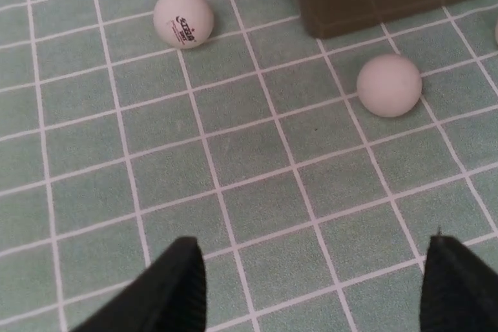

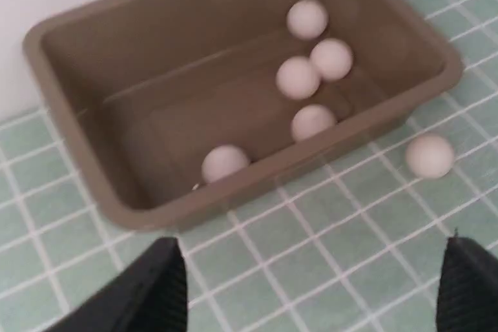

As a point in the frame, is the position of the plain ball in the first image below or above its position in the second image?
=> above
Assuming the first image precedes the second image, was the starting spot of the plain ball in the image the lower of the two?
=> no
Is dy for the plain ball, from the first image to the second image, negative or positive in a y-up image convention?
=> negative
